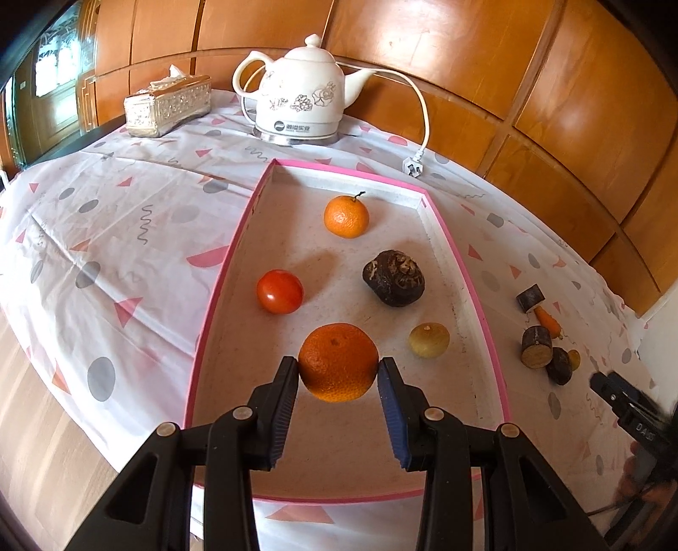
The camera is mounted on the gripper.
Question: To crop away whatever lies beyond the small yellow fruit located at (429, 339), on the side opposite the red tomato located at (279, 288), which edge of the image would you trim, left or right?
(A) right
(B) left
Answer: A

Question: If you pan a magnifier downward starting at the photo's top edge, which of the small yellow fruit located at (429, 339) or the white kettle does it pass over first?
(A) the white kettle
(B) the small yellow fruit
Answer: A

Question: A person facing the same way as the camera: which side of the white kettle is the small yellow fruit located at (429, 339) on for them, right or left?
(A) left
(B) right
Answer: B

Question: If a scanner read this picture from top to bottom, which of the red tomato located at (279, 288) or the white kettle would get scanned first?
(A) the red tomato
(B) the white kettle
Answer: B

